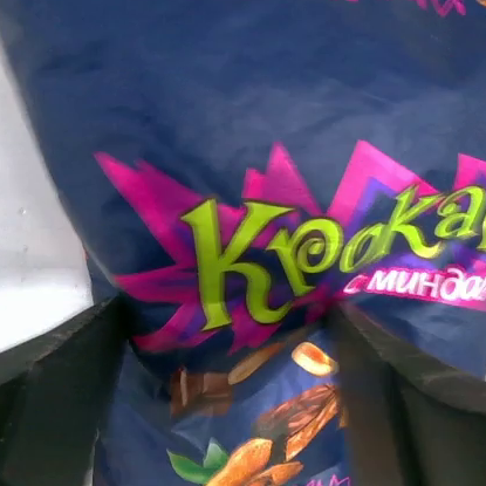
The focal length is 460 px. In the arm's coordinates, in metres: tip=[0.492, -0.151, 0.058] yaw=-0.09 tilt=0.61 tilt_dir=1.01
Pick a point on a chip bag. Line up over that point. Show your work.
Chip bag: pixel (275, 148)
Going straight down, the gripper lands at: (225, 310)
Gap right in the picture ~ 0.003 m
Gap up in the picture ~ 0.055 m
Picture right, in the arm's axes = (cos(yaw), sin(yaw)) = (cos(-0.09), sin(-0.09)) = (0.996, -0.090)
Picture up, in the arm's axes = (-sin(yaw), cos(yaw)) = (0.090, 0.996)
Move = gap right * picture right + gap up * picture up = 0.003 * (0.996, -0.090) + 0.055 * (0.090, 0.996) = (0.008, 0.055) m
Goal = tip + move = (0.492, -0.151) + (0.008, 0.055) = (0.500, -0.096) m
Distance to move = sqrt(0.008**2 + 0.055**2) = 0.056 m
Already lined up (within 0.02 m)? 0.056 >= 0.02, so no
